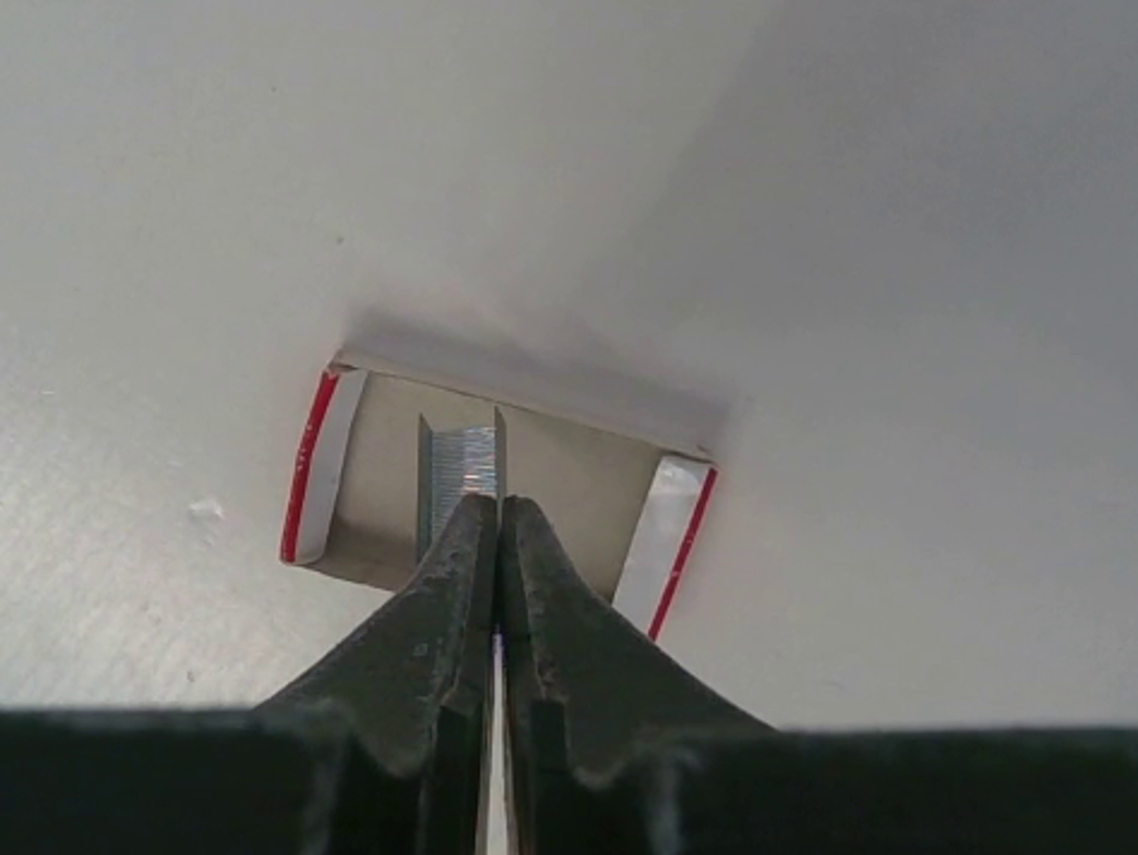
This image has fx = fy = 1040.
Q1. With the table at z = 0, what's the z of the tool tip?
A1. Approximately 36 mm

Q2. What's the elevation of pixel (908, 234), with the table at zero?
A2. Approximately 0 mm

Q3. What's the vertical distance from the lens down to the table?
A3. Approximately 176 mm

